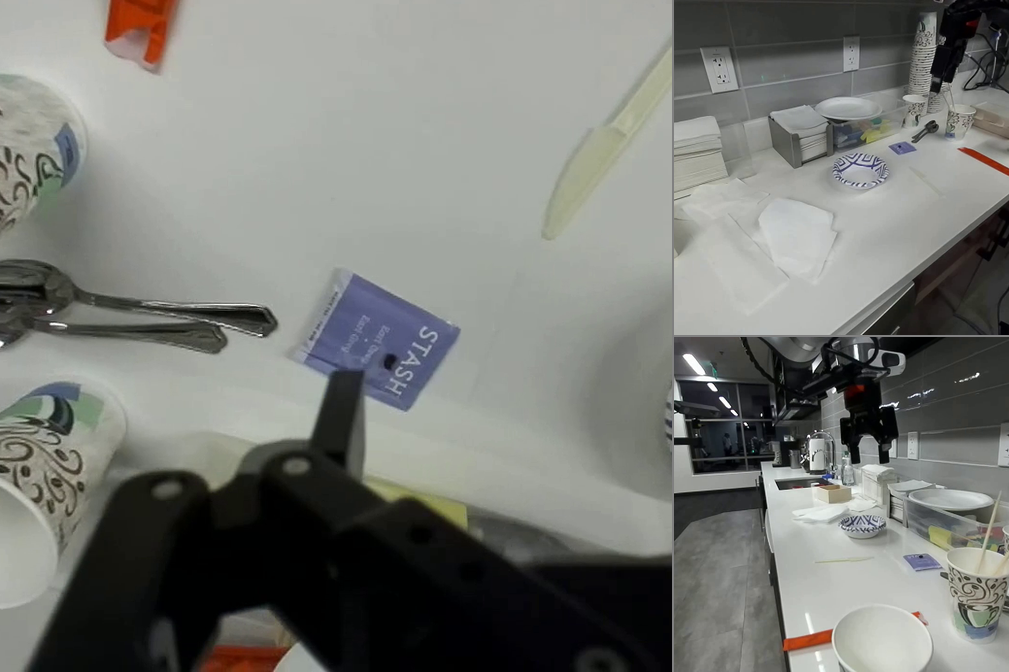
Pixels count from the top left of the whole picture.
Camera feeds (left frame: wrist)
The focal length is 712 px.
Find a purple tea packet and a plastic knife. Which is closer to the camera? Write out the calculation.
Purple tea packet: at (385, 348), depth ≈ 42.3 cm
Plastic knife: at (639, 110), depth ≈ 36.2 cm
Compare the depths: 36.2 < 42.3
Closer: plastic knife
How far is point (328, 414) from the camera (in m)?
0.135
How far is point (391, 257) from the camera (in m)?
0.402
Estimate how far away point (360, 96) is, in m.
0.367
